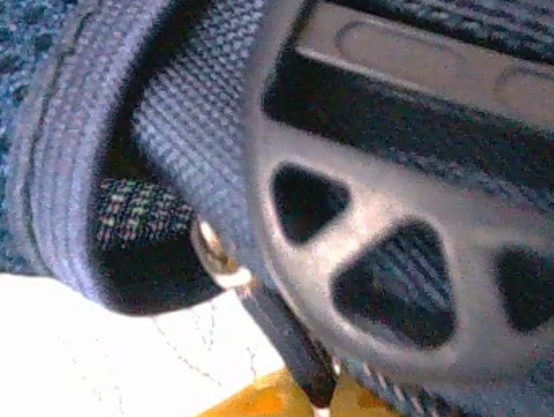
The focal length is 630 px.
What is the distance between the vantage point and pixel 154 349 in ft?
0.425

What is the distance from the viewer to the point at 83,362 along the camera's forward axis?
0.436 feet

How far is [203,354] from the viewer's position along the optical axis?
0.126 m

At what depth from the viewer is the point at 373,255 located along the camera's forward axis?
0.055 meters

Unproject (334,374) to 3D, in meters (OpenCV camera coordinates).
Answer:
(0.008, 0.022, 0.085)

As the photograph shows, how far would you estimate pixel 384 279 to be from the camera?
2.16 inches

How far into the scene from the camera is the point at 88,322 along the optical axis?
13.5 cm

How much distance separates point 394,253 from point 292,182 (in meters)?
0.011

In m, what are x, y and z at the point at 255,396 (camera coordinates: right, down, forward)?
(-0.003, 0.024, 0.084)

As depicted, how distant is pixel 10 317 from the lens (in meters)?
0.141

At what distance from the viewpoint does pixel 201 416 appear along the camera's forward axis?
0.081 metres

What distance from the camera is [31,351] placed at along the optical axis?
13.7 centimetres

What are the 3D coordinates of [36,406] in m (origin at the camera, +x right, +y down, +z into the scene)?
(-0.048, 0.040, 0.133)
